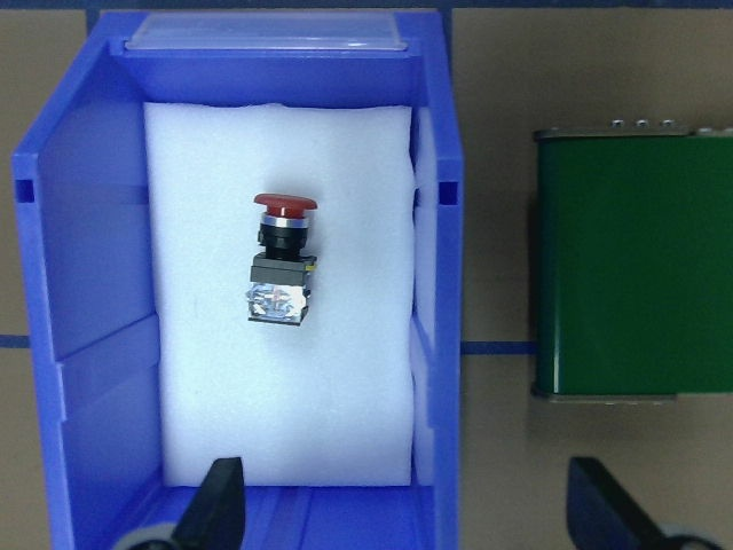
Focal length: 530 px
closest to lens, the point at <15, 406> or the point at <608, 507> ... the point at <608, 507>
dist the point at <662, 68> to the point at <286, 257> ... 28 centimeters
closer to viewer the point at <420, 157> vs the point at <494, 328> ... the point at <420, 157>
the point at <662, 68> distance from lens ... 36 centimeters
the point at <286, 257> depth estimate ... 32 centimeters
